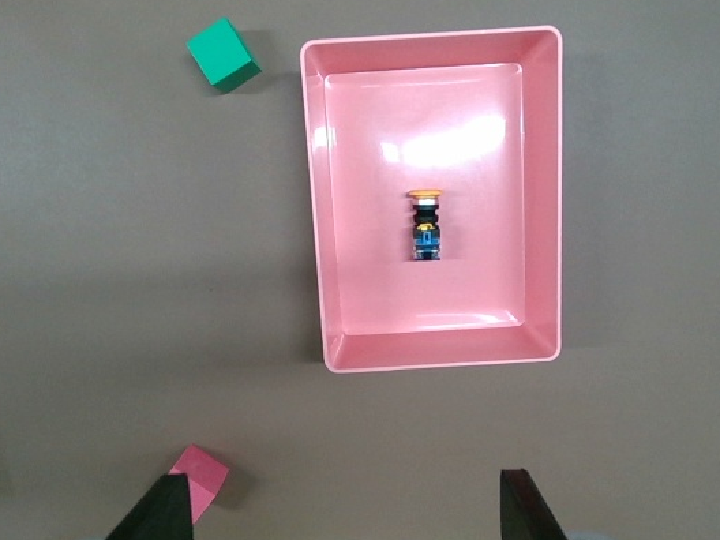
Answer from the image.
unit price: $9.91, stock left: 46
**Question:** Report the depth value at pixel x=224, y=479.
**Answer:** 64.9 cm

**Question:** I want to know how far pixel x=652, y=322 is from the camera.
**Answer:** 61.0 cm

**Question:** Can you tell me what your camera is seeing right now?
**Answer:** A pink tray holding a small black, blue and yellow item sits on a grey surface, with a green block and a pink block outside it and two dark gripper fingers at the bottom edge.

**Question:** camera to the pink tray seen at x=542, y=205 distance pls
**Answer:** 54.1 cm

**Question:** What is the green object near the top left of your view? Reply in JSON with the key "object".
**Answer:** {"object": "block"}

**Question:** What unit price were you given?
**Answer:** $9.91 per unit

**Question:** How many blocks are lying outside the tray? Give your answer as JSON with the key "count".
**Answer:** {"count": 2}

